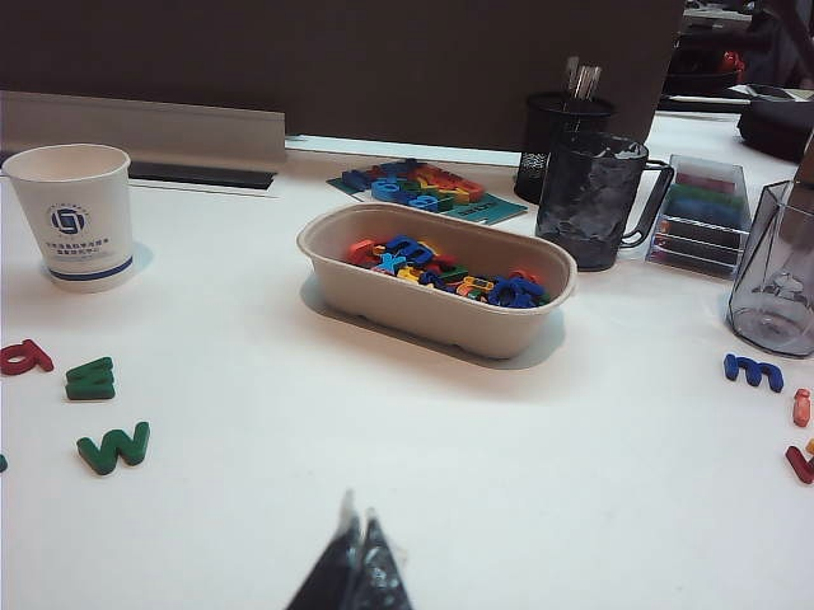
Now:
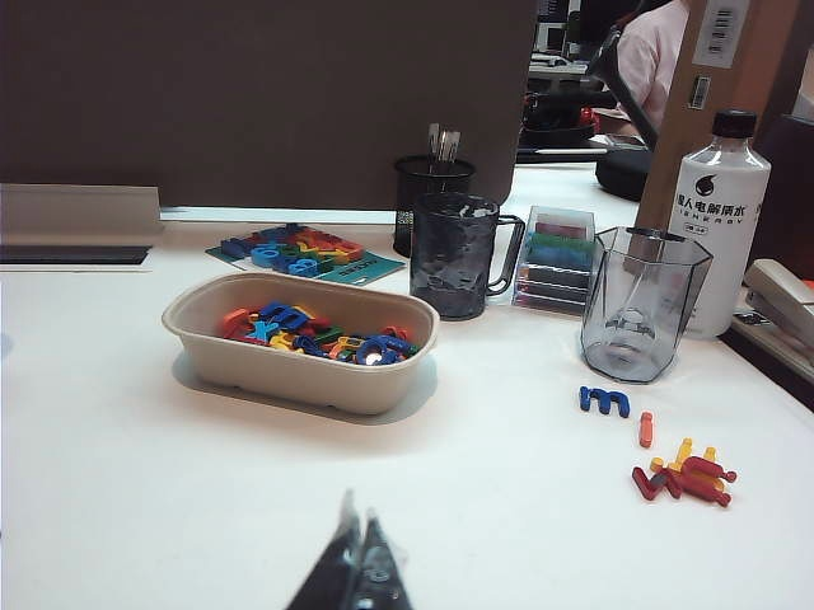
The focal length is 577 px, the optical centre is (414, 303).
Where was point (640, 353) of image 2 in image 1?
[795, 325]
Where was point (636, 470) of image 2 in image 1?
[792, 450]
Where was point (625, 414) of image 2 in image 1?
[777, 389]
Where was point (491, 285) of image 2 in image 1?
[625, 236]
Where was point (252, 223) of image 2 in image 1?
[371, 156]
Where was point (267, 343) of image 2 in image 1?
[396, 276]
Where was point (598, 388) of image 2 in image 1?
[747, 357]
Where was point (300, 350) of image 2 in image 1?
[431, 285]
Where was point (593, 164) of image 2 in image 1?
[735, 115]
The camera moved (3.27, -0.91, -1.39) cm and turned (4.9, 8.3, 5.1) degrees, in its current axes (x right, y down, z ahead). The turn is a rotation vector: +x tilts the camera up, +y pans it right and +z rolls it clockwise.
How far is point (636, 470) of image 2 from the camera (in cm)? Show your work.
Match in image 1: (792, 450)
Lens distortion: small
Corrected for the turn = (792, 450) rotated by (-4.9, -8.3, -5.1) degrees = (702, 461)
Shift in x = 702 - 636 = 66 px
Pixels from centre = 702 - 414 = 288 px
Depth = (focal length * move right - pixels from centre * move ahead) / shift = (577 * 3.27 - 288 * (-1.39)) / 66 = (1886.79 - (-400.32)) / 66 = 2287.11 / 66 = 34.7 cm
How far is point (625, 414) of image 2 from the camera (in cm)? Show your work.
Match in image 1: (777, 389)
Lens distortion: small
Corrected for the turn = (777, 389) rotated by (-4.9, -8.3, -5.1) degrees = (681, 404)
Shift in x = 681 - 625 = 56 px
Pixels from centre = 681 - 414 = 267 px
Depth = (focal length * move right - pixels from centre * move ahead) / shift = (577 * 3.27 - 267 * (-1.39)) / 56 = (1886.79 - (-371.13)) / 56 = 2257.92 / 56 = 40.3 cm
